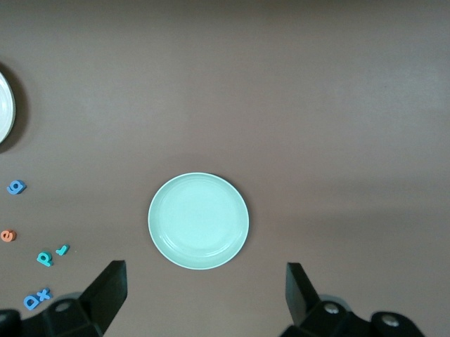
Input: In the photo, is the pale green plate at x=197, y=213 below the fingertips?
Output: No.
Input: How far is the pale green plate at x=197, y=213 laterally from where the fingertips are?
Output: 4.4 centimetres to the left.
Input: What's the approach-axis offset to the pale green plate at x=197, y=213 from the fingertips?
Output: 38.4 centimetres.
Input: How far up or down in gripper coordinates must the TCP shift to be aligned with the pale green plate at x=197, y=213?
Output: 7.5 centimetres down.
